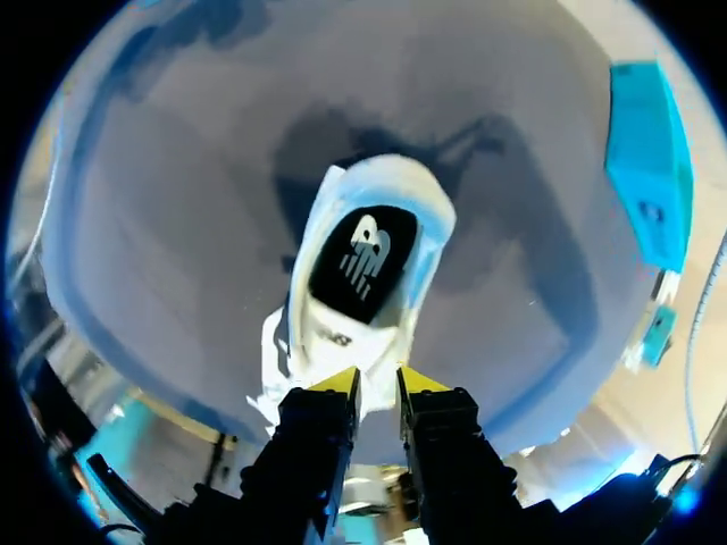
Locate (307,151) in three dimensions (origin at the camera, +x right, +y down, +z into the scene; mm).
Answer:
(-59, -105, 170)

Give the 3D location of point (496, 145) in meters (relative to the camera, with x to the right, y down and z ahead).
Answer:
(0.116, -0.132, 0.189)

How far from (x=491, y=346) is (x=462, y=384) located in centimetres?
6.9

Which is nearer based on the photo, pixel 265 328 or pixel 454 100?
pixel 454 100

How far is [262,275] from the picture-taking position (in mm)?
203

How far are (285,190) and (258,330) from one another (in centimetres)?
14.3

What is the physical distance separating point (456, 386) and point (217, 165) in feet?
1.251

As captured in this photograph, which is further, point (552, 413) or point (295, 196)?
point (552, 413)

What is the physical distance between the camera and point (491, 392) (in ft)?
1.067

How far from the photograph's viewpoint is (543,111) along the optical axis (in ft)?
0.577

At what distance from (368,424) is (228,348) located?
0.218m

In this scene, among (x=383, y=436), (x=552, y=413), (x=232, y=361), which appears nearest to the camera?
(x=232, y=361)

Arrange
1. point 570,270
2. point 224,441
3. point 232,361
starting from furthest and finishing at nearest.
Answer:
point 224,441, point 570,270, point 232,361

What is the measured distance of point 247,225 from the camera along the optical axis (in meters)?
0.184

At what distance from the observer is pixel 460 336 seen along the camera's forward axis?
0.871 feet

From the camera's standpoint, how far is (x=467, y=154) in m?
0.190

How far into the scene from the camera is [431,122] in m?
0.174

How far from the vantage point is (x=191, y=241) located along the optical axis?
176 millimetres

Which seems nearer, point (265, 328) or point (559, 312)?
point (265, 328)

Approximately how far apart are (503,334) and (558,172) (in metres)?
0.220

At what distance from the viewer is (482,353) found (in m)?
0.284

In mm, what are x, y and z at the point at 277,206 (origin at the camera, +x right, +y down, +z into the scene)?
(-86, -62, 183)

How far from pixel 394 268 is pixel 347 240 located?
40mm
